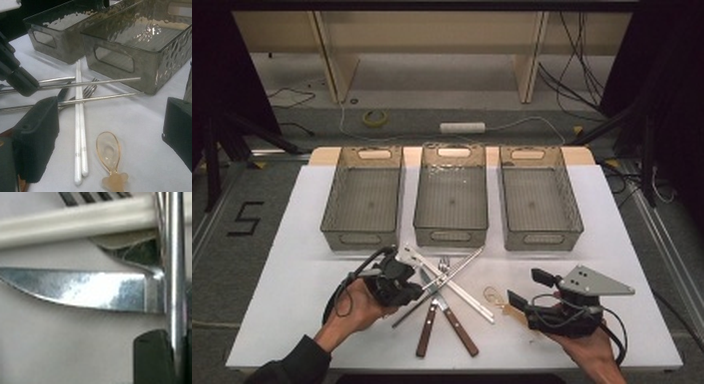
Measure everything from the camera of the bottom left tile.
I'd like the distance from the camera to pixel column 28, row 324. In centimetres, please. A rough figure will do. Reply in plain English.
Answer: In camera coordinates, pixel column 28, row 324 has a depth of 15 cm.
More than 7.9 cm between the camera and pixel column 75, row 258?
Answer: yep
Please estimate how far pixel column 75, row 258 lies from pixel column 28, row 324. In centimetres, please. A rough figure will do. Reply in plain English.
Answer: distance from pixel column 75, row 258 to pixel column 28, row 324 is roughly 3 cm
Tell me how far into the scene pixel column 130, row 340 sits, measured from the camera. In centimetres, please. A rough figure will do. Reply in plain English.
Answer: Looking through the camera, pixel column 130, row 340 is about 14 cm away.
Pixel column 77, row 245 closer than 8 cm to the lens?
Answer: nope
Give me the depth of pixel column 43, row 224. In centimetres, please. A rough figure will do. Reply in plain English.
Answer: The depth of pixel column 43, row 224 is 16 cm.
